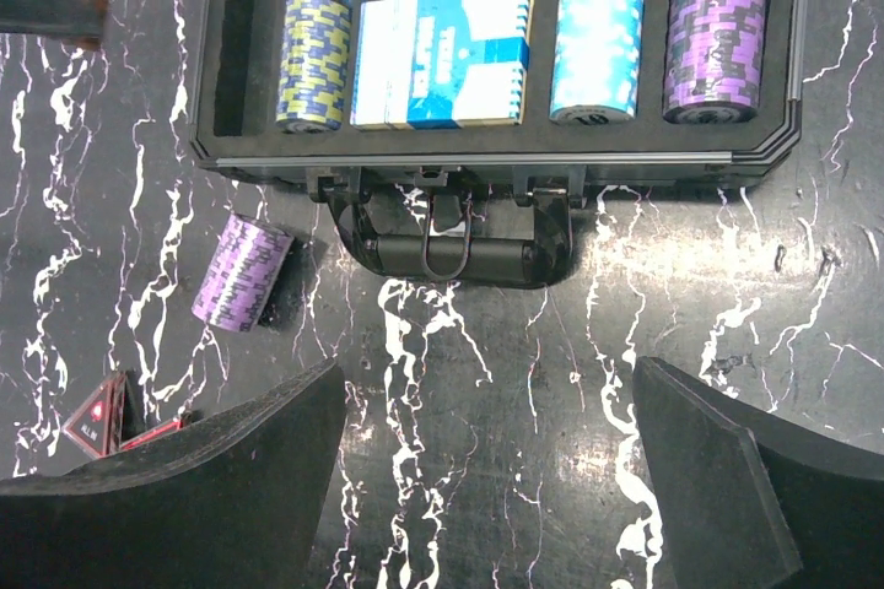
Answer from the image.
What lateral correction lines the TCP up with the black case located at (540, 158)?
Right: 2.4 centimeters
With 27 centimeters more along my pointing direction, would I still be short of the black case located at (540, 158)?
No
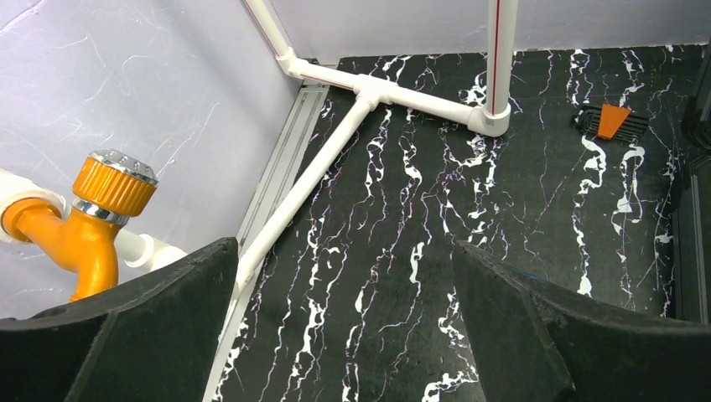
What lateral correction lines the TCP up with the orange valve located at (114, 186)?
Left: 12.3 centimeters
With 10 centimeters more along my pointing direction, would I still be short of the orange valve located at (114, 186)?
No
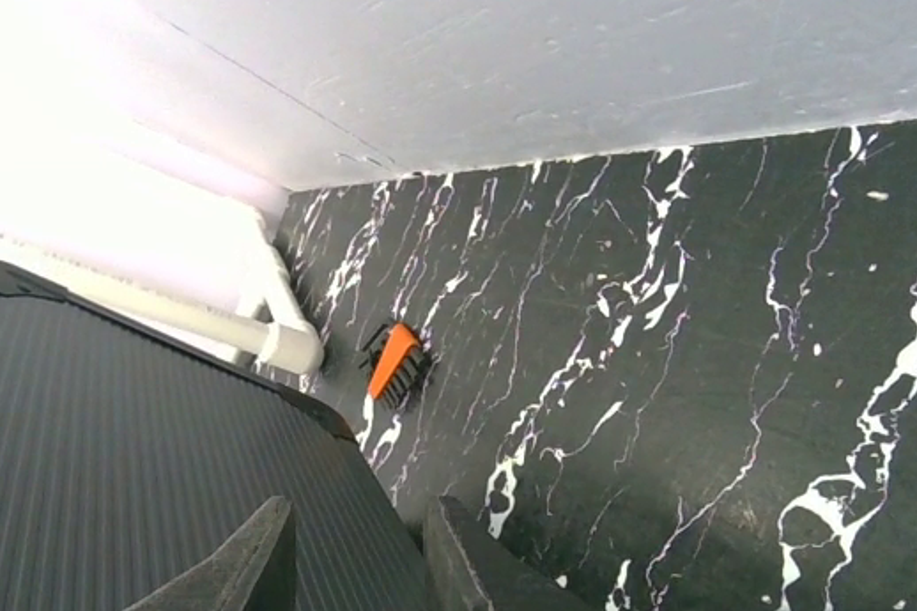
What lateral correction lines the TCP up with the black case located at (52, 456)?
Left: 10.1 centimeters
With 15 centimeters more along my pointing direction, would I still be short of the black case?
No
